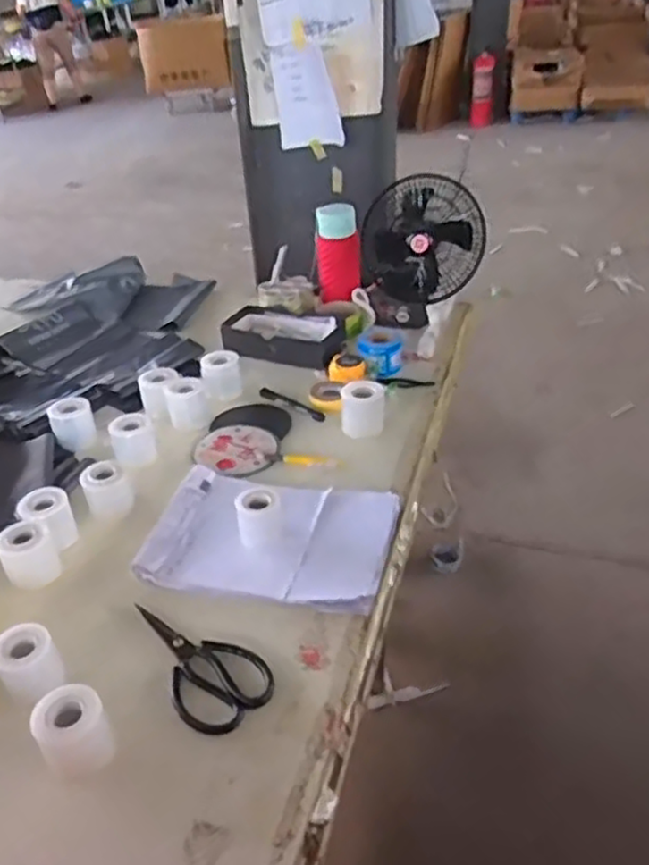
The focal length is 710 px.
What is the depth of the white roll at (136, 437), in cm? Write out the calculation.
Edge pixels: (133, 413), (133, 470)
Physical size ≈ 8.9 cm
Size in the image = 470 - 413 = 57 px
Depth = focal length * physical size / size in the image = 710 * 8.9 / 57 = 110.9 cm
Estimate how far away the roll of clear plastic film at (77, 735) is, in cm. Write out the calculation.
Edge pixels: (54, 689), (95, 773)
Physical size ≈ 9.2 cm
Size in the image = sqrt((95 - 54)^2 + (773 - 689)^2) = 93 px
Depth = focal length * physical size / size in the image = 710 * 9.2 / 93 = 70.2 cm
